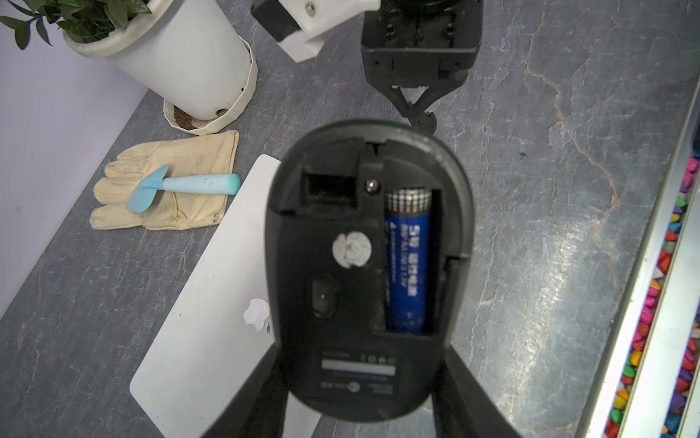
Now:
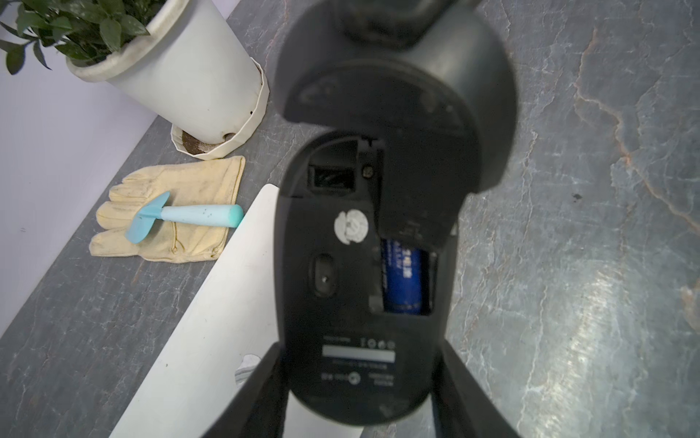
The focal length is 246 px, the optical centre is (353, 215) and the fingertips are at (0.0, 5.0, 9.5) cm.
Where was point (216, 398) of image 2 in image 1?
[231, 337]
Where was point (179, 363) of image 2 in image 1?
[192, 312]
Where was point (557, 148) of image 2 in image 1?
[509, 115]
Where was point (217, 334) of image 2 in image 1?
[225, 286]
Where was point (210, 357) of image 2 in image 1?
[221, 305]
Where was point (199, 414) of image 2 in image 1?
[217, 353]
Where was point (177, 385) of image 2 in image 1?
[191, 332]
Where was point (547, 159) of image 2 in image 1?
[501, 125]
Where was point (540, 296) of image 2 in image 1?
[491, 234]
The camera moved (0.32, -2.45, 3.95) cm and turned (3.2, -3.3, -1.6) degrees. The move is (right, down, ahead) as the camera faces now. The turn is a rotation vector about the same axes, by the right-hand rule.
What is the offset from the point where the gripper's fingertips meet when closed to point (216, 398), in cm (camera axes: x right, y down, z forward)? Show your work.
Match in image 1: (231, 337)
Lens distortion: small
With the camera's turn undone = (231, 337) rotated by (-3.2, 3.3, 1.6) degrees = (241, 348)
Parallax in y = 348 - 398 = -50 px
Pixels from centre = 348 - 215 = 133 px
Depth = (focal length * move down - pixels from centre * move ahead) / parallax = (246 * (-2.45) - 133 * 3.95) / (-50) = (-602.7 - 525.35) / (-50) = -1128.05 / (-50) = 22.6 cm
Right of the camera ≈ -12.6 cm
Down from the camera ≈ 15.7 cm
From the fingertips = (right, down, depth) - fingertips = (-12.6, 15.7, 22.6) - (0.0, 5.0, 9.5) = (-12.6, 10.7, 13.1) cm
If I closed now, would that point be between the fingertips? no
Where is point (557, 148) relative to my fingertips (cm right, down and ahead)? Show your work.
Match in image 1: (509, 115)
Lens distortion: small
With the camera's turn undone = (509, 115) rotated by (-3.2, 3.3, 1.6) degrees = (529, 132)
Parallax in x = 529 - 557 = -28 px
Pixels from centre = 529 - 353 = 176 px
Depth = (focal length * move right - pixels from centre * move ahead) / parallax = (246 * 0.32 - 176 * 3.95) / (-28) = (78.72 - 695.2) / (-28) = -616.48 / (-28) = 22.0 cm
Right of the camera ≈ 18.3 cm
Down from the camera ≈ -5.7 cm
From the fingertips = (right, down, depth) - fingertips = (18.3, -5.7, 22.0) - (0.0, 5.0, 9.5) = (18.3, -10.7, 12.5) cm
If I closed now, would that point be between the fingertips? no
